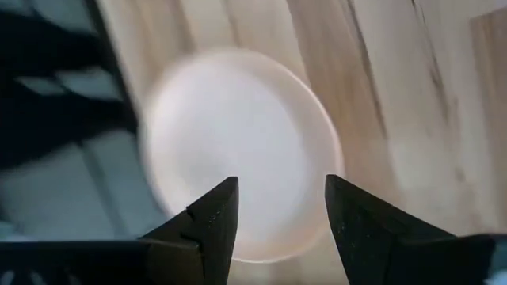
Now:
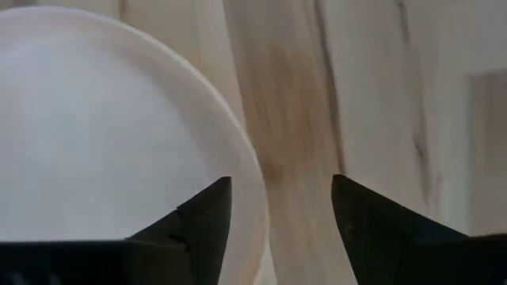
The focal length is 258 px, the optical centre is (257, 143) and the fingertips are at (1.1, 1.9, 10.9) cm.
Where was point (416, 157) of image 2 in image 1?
[432, 85]
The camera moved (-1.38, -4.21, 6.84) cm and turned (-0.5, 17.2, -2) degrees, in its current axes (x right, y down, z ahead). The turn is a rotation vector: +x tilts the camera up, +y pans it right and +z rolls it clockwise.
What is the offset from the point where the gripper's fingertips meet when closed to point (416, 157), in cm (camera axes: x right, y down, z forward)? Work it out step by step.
In image 1: (432, 85)
Lens distortion: small
Corrected for the turn = (432, 85) rotated by (0.5, -17.2, 2) degrees = (337, 95)
Parallax in x = 337 - 416 = -79 px
Pixels from centre = 337 - 257 = 80 px
Depth = (focal length * move right - pixels from centre * move ahead) / parallax = (258 * (-1.38) - 80 * 6.84) / (-79) = (-356.04 - 547.2) / (-79) = -903.24 / (-79) = 11.4 cm
Right of the camera = (x - centre x) * depth / focal length = (416 - 257) * 11.4 / 258 = 7.0 cm
Down from the camera = (y - centre y) * depth / focal length = (157 - 143) * 11.4 / 258 = 0.6 cm
From the fingertips = (right, down, depth) - fingertips = (7.0, 0.6, 11.4) - (1.1, 1.9, 10.9) = (5.9, -1.3, 0.5) cm
Would the fingertips close on that exact spot? no
